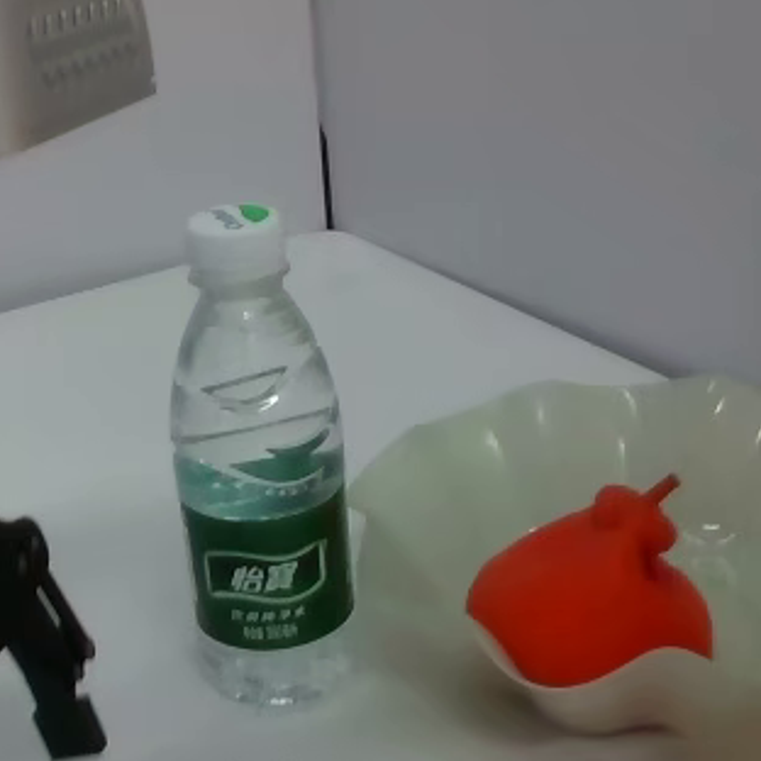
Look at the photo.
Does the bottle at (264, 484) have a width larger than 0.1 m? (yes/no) No.
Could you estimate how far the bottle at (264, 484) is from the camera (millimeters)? 494 mm.
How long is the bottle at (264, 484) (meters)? 0.180 m.
